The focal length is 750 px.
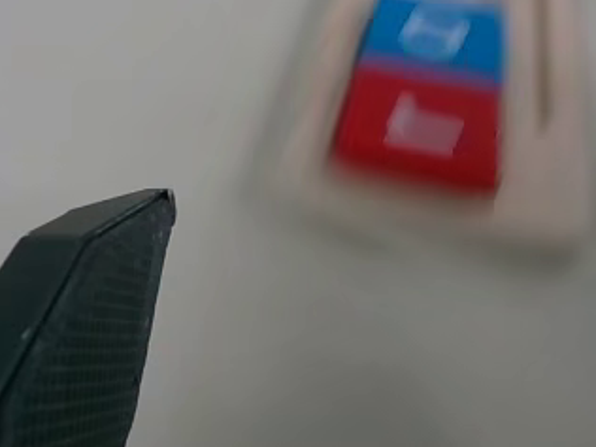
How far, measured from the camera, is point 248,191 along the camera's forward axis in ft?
0.503

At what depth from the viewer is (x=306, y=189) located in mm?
155

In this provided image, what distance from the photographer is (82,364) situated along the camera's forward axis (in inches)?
2.91

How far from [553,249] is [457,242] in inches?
0.77

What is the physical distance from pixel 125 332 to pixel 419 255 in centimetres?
7.3

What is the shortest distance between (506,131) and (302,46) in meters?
0.055

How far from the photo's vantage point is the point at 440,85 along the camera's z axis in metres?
0.162

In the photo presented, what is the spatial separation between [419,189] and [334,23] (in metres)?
0.059

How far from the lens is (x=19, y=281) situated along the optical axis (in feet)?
0.234

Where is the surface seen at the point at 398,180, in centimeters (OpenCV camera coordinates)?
(2.2, -0.9, 15.8)

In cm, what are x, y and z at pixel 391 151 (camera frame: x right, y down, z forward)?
(1.9, -1.5, 15.0)

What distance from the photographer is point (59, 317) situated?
0.069 metres

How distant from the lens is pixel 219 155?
0.159m

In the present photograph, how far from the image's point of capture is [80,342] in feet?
0.239

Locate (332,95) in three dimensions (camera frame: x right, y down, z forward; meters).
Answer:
(0.008, -0.030, 0.174)

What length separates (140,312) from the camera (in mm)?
93
